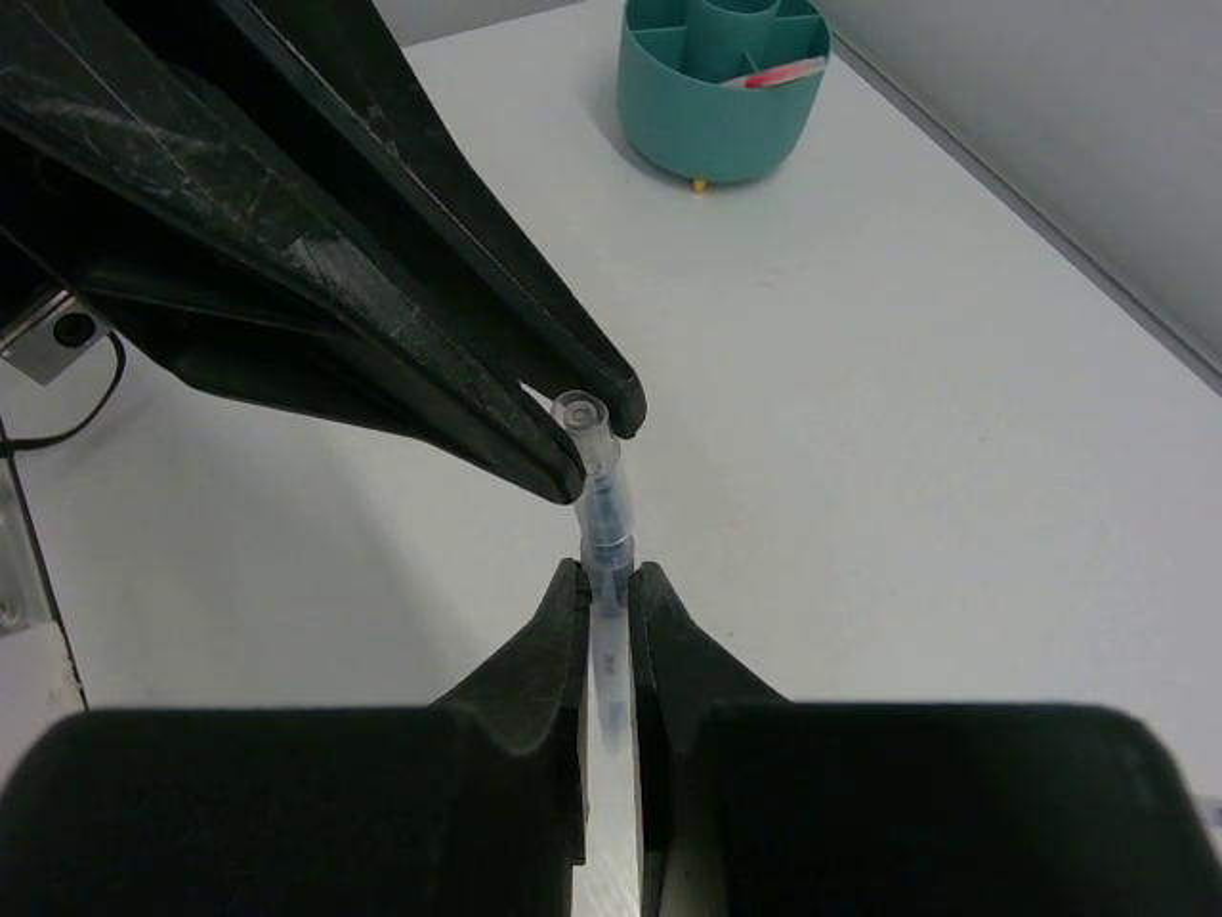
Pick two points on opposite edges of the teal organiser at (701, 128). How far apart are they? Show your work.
Real size ≈ 14.0 cm
Edges: (617, 91), (816, 91)
Size in pixels = 816 - 617 = 199 px
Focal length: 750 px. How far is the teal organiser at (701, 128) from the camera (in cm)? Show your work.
Depth = focal length · real size / size in pixels = 750 · 14.0 / 199 = 52.8 cm
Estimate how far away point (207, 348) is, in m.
0.124
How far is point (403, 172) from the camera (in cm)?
9.1
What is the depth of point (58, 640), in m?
0.363
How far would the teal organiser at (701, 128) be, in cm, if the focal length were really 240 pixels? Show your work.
Depth = focal length · real size / size in pixels = 240 · 14.0 / 199 = 16.9 cm
